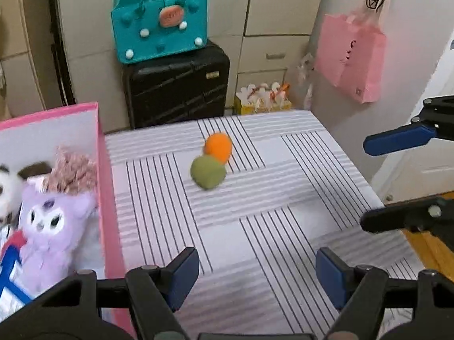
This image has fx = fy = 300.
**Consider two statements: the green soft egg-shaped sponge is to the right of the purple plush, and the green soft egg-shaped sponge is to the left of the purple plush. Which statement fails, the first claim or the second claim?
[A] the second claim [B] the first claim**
[A]

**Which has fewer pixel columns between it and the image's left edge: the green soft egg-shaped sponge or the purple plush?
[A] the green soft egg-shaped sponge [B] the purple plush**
[B]

